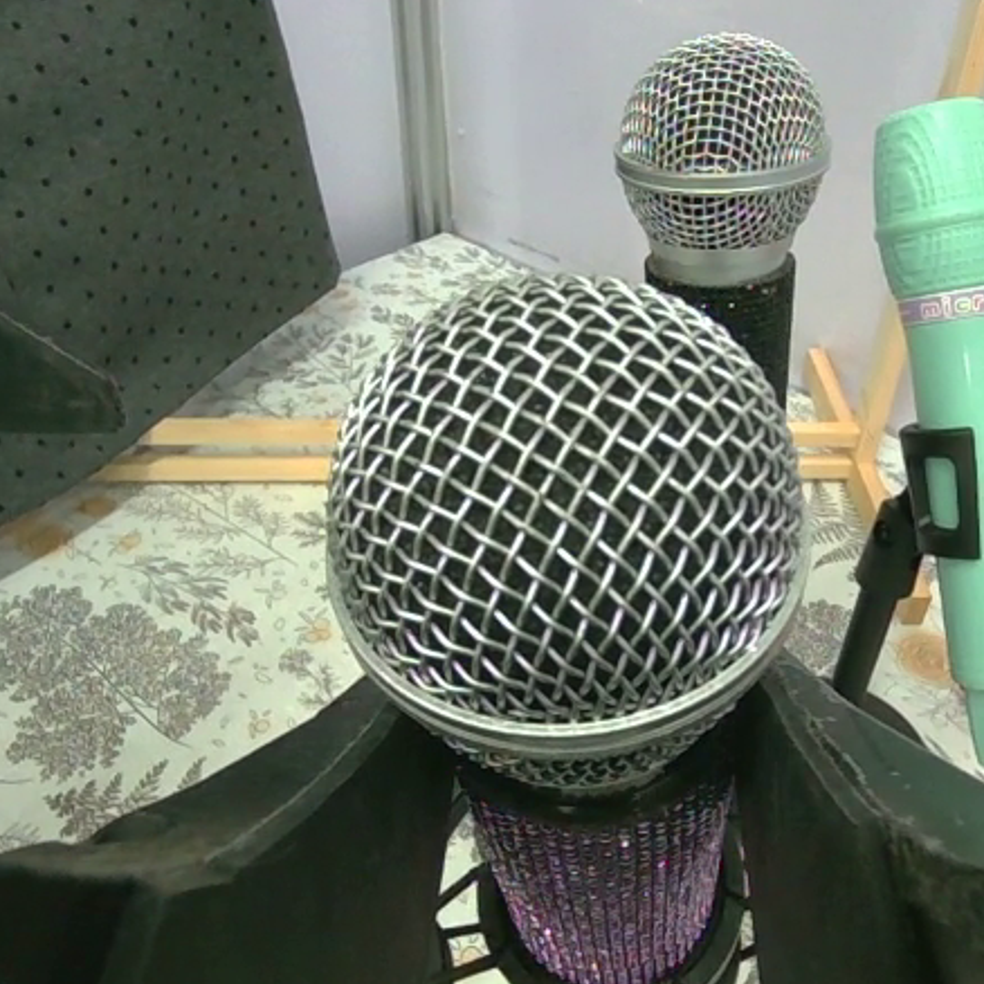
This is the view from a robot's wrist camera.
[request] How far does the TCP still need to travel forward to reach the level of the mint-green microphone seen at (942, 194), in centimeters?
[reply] 20.2 cm
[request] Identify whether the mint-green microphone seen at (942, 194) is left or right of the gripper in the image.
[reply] Right
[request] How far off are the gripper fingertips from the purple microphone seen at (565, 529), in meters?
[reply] 0.070 m
